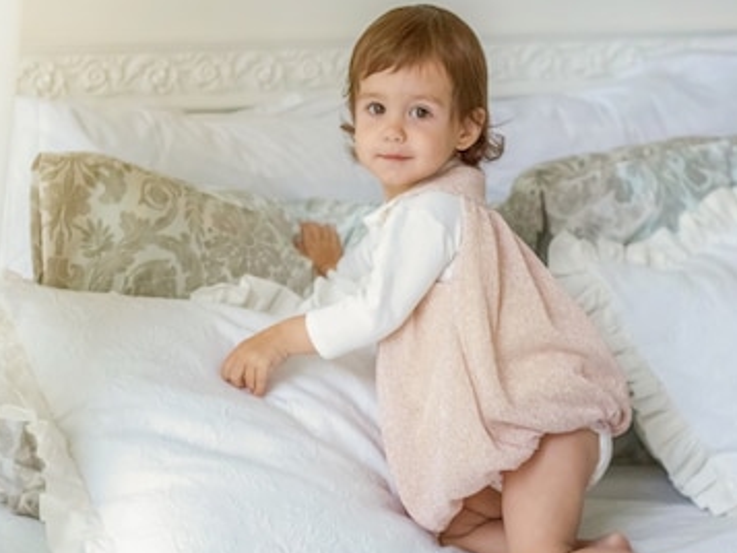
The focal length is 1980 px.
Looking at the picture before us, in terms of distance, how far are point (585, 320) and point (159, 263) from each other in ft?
1.54

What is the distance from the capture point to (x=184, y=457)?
1858 mm

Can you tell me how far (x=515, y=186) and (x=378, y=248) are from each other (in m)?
0.45

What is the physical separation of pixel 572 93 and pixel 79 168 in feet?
2.80

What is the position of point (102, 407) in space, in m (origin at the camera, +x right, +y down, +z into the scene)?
(-0.25, 0.13, 1.91)

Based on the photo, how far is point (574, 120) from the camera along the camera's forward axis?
8.73ft

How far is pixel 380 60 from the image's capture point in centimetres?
205

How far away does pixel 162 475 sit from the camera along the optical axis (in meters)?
1.84

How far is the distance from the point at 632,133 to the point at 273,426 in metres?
0.95

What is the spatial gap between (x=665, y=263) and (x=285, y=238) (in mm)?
454

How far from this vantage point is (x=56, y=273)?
2121 millimetres

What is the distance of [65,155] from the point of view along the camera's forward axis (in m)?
2.17

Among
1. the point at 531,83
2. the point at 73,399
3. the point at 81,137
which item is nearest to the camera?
the point at 73,399

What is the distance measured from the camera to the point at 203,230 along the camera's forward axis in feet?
7.22

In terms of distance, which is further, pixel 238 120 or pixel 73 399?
pixel 238 120

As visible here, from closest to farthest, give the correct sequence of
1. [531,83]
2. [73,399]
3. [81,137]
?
[73,399], [81,137], [531,83]

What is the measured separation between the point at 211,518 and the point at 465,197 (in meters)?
0.45

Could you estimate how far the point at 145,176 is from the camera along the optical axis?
2.20 meters

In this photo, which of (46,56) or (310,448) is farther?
(46,56)

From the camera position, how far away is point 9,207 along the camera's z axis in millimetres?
2251

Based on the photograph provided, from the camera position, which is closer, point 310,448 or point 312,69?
point 310,448

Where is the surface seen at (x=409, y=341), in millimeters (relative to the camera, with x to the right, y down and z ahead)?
(42, 66, 2001)

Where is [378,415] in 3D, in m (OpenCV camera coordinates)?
(0.01, 0.14, 2.02)
